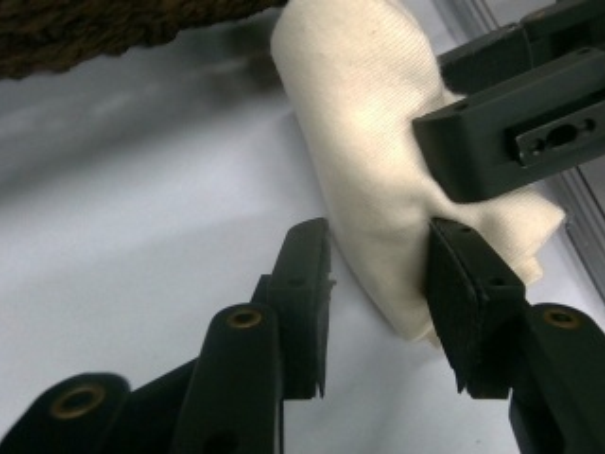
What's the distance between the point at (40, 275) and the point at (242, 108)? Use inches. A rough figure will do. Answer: 3 in
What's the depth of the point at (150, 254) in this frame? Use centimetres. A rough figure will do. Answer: 11 cm
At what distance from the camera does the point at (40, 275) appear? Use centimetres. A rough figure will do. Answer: 10 cm
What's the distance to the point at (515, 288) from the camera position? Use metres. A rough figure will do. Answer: 0.06 m
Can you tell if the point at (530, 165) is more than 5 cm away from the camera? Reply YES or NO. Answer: YES
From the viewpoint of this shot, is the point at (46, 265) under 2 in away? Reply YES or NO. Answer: NO
